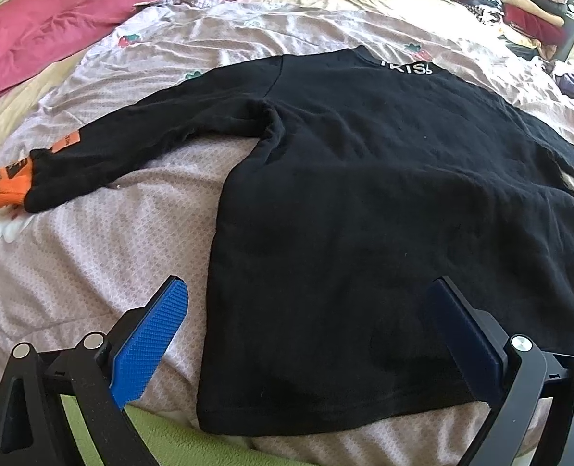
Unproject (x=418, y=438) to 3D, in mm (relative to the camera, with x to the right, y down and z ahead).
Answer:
(84, 142, 149)

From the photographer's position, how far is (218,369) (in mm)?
161

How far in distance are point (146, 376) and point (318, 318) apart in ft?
0.393

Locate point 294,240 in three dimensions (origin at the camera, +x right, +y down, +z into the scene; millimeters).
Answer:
(5, 5, 202)

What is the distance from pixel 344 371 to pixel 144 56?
51.4 cm

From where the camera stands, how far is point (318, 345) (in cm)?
17.2

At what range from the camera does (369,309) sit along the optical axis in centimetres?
18.5

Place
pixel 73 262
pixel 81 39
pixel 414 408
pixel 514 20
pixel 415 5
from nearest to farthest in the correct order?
pixel 414 408
pixel 73 262
pixel 81 39
pixel 415 5
pixel 514 20

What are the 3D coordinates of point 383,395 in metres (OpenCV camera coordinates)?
(0.058, 0.104, 0.159)

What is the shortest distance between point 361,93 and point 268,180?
7.81 inches

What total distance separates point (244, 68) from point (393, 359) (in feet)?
1.159

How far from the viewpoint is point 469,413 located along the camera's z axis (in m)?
0.154

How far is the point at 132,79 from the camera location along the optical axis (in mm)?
341

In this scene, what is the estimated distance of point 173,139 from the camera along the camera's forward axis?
24.8 centimetres

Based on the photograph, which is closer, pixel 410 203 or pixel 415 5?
pixel 410 203

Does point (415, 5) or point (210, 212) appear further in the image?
point (415, 5)

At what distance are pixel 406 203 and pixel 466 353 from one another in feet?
0.541

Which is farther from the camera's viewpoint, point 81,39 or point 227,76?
point 81,39

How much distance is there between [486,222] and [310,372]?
0.616 feet

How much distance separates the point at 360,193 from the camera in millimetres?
224

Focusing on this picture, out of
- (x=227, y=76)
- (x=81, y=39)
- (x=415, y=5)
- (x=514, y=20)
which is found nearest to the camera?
(x=227, y=76)

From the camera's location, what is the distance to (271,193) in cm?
21.4

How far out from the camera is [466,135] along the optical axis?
297 mm
